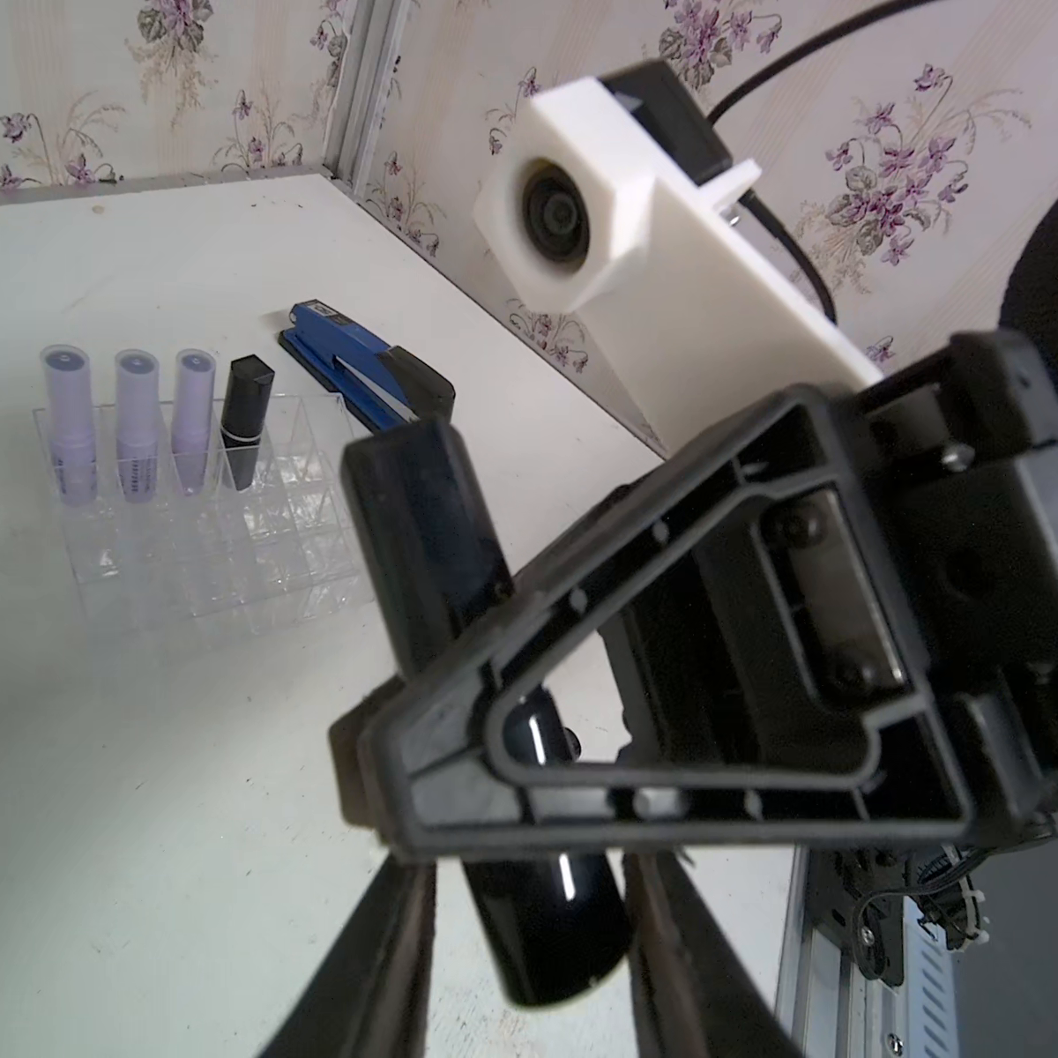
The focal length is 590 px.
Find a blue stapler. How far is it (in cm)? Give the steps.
Position in the image: (394, 391)
Edges: (345, 398), (385, 342)
Size in pixels = sqrt((385 - 345)^2 + (398 - 342)^2) = 69 px
Real size: about 5.5 cm
Distance from the camera = focal length * real size / size in pixels = 590 * 5.5 / 69 = 47.0 cm
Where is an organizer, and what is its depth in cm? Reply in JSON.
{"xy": [212, 548], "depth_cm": 33.8}
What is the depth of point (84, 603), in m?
0.295
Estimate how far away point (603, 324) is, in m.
0.141
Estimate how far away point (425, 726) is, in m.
0.070
